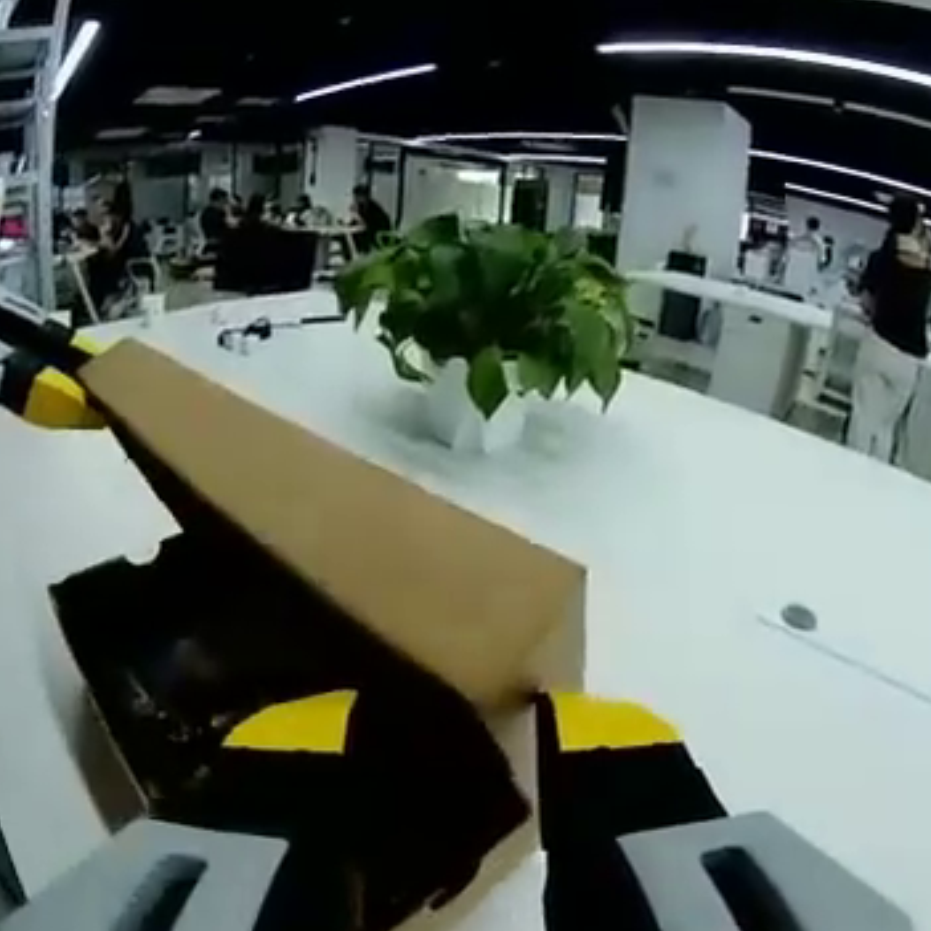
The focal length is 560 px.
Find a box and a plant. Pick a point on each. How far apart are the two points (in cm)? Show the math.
Box: at (314, 576), depth: about 12.7 cm
Plant: at (513, 301), depth: about 60.1 cm
Gap in the image plane: about 21.9 cm
Depth gap = 60.1 - 12.7 = 47.4 cm
Total distance = sqrt(gap in the image plane^2 + depth gap^2) = sqrt(21.9^2 + 47.4^2) = 52.2 cm
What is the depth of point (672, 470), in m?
0.71
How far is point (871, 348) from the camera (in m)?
2.08
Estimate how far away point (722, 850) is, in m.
0.05
